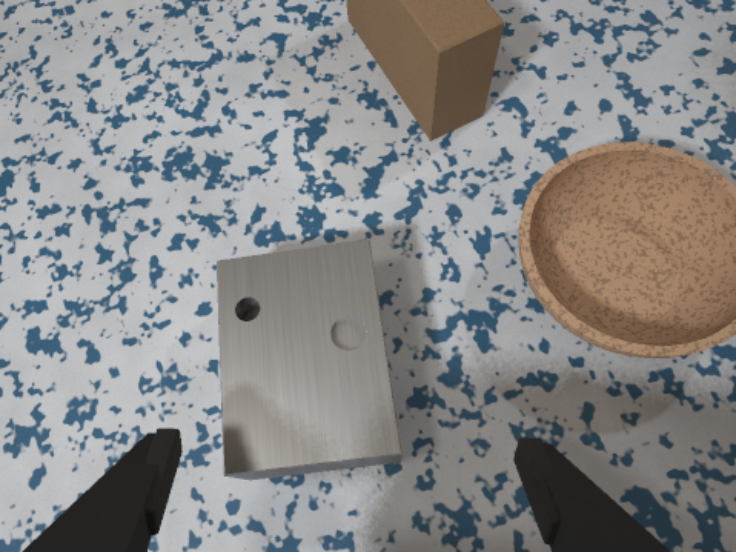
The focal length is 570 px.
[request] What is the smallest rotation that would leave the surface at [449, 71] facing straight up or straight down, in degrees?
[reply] 90°.
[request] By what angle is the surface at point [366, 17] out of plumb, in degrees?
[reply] 0°.
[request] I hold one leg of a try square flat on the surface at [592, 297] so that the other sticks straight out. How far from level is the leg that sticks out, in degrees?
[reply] 90°.
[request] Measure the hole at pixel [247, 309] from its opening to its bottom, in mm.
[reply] 14 mm.
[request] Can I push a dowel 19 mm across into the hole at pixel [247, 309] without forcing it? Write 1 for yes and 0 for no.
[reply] 0
